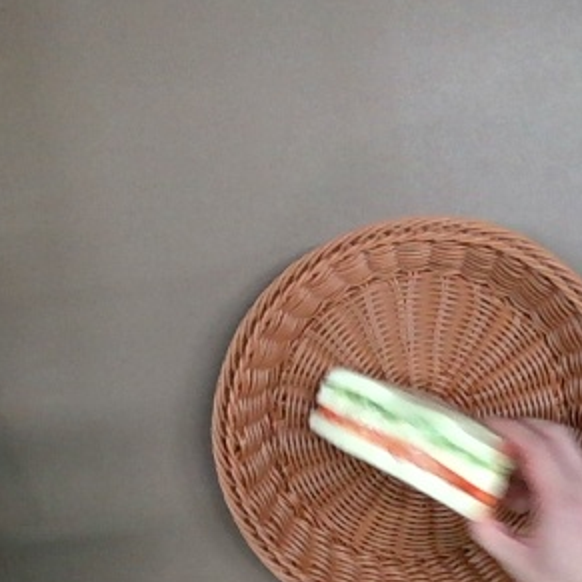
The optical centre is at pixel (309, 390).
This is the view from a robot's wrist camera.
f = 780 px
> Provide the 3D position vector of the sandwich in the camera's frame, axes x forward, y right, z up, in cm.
51.5, 6.6, -3.0
